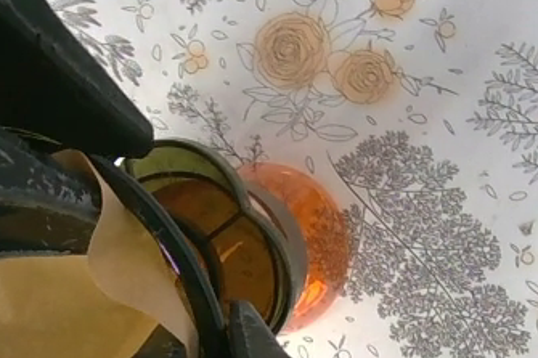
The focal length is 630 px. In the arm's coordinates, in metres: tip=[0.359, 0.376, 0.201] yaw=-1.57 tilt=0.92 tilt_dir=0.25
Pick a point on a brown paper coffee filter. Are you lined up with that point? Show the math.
Brown paper coffee filter: pixel (2, 341)
Going straight down, the gripper lands at: (325, 276)
Error right in the picture ≈ -0.040 m
Error up in the picture ≈ -0.004 m
Picture right, in the arm's axes = (cos(yaw), sin(yaw)) = (cos(-1.57), sin(-1.57)) = (0.001, -1.000)
Picture up, in the arm's axes = (-sin(yaw), cos(yaw)) = (1.000, 0.001)
Move = error right · picture right + error up · picture up = -0.040 · (0.001, -1.000) + (-0.004) · (1.000, 0.001) = (-0.004, 0.040) m
New position = tip + move = (0.359, 0.376) + (-0.004, 0.040) = (0.355, 0.416) m
Length of the move = √((-0.004)² + 0.040²) = 0.040 m
Lined up (within 0.02 m)? 0.040 ≥ 0.02, so no
